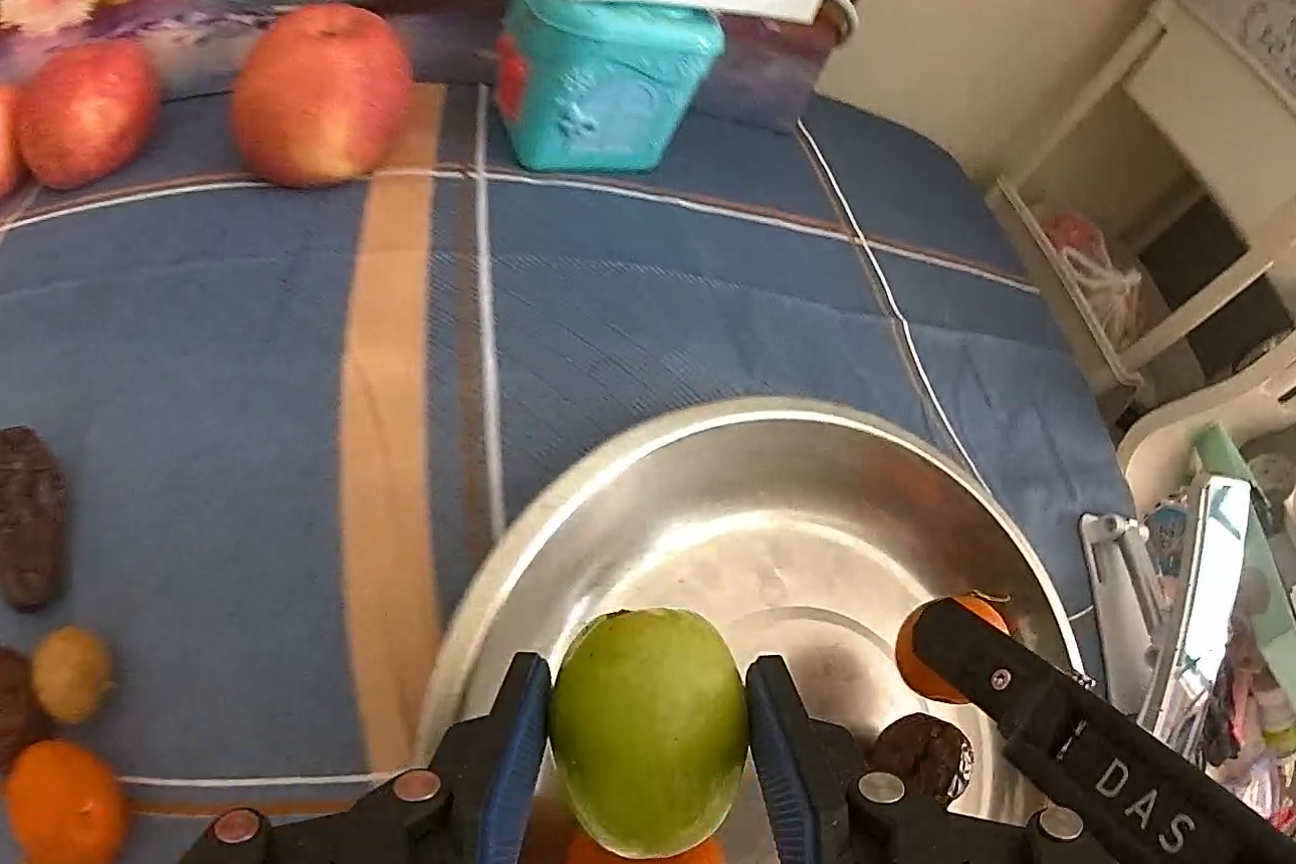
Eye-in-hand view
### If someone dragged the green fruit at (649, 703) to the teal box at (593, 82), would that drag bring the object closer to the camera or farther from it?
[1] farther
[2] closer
[1]

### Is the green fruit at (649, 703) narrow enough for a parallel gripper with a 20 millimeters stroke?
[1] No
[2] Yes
[1]

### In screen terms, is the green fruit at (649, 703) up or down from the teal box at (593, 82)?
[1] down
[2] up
[1]

